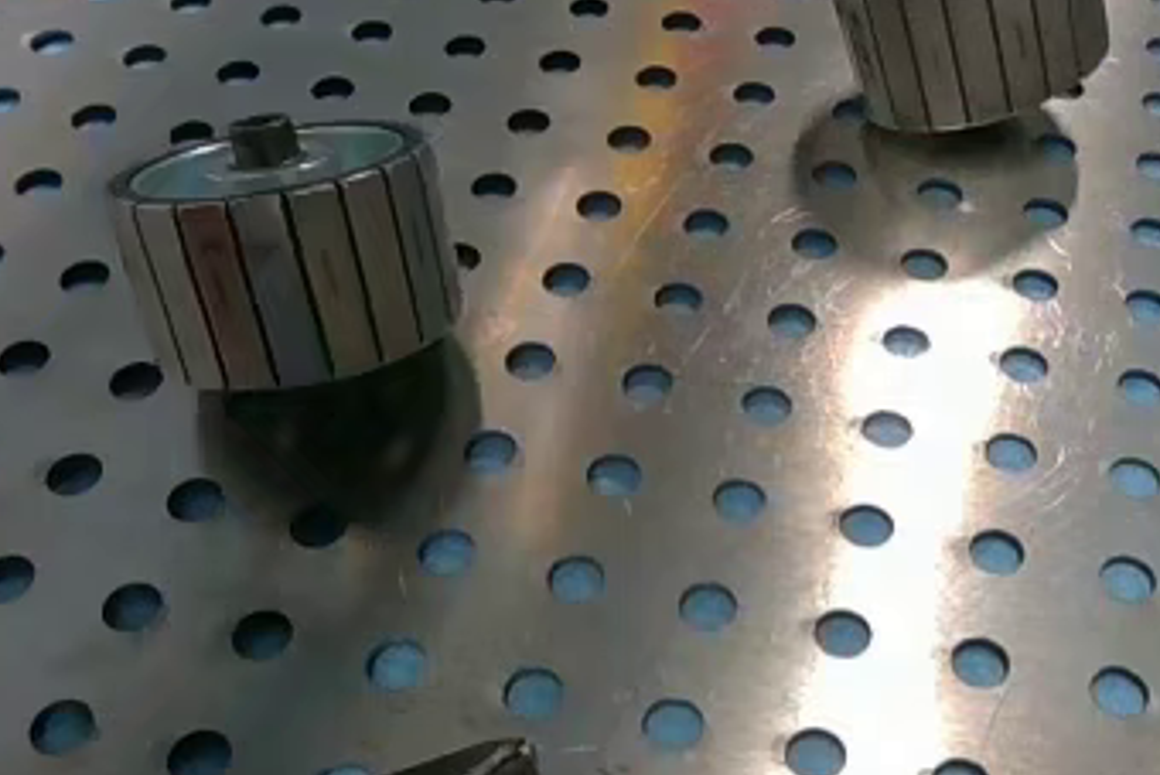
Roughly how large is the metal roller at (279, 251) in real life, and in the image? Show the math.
Actual size ≈ 3.4 cm
Edges: (134, 281), (441, 219)
Size in pixels = √((441 − 134)² + (281 − 219)²) = 313 px
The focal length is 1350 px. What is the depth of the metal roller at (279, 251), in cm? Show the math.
Depth = focal length × actual size ÷ size in pixels = 1350 × 3.4 ÷ 313 = 14.7 cm
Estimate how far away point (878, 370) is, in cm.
17.1
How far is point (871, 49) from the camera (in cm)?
19.1
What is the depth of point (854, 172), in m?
0.197
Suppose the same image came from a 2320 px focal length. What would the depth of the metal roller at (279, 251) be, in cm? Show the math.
Depth = focal length × actual size ÷ size in pixels = 2320 × 3.4 ÷ 313 = 25.2 cm
